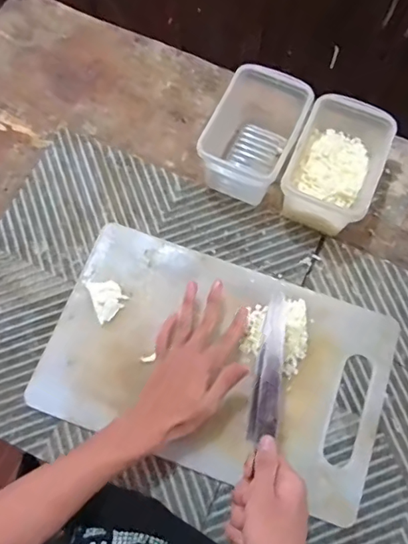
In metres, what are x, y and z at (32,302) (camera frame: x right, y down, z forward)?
(-0.216, 0.039, 0.620)

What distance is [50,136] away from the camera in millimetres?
706

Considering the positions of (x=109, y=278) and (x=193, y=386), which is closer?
(x=193, y=386)

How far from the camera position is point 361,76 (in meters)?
1.315

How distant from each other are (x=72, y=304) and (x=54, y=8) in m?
0.493

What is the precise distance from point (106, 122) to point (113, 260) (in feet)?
0.742

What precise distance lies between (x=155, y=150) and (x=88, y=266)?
20.3 cm

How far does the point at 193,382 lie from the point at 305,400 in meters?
0.142

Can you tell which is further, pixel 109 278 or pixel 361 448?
pixel 109 278

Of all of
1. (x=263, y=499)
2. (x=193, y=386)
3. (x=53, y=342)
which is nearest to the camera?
(x=263, y=499)

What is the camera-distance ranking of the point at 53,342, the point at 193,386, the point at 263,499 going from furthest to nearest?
the point at 53,342 > the point at 193,386 > the point at 263,499

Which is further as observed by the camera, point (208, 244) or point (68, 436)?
point (208, 244)

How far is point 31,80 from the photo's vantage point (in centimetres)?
73.7

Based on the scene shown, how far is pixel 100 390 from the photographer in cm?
57.5

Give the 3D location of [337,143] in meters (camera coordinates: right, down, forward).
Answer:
(0.178, -0.171, 0.656)

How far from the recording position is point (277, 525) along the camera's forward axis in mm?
427

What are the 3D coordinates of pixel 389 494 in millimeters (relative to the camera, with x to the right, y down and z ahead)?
(207, 250, 550)

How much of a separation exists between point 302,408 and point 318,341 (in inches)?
3.27

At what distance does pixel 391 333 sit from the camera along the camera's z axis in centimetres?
60.7

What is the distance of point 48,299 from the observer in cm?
62.1

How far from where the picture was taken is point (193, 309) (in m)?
0.581

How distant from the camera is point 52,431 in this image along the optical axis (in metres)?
0.570

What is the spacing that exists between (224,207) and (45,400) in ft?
1.092
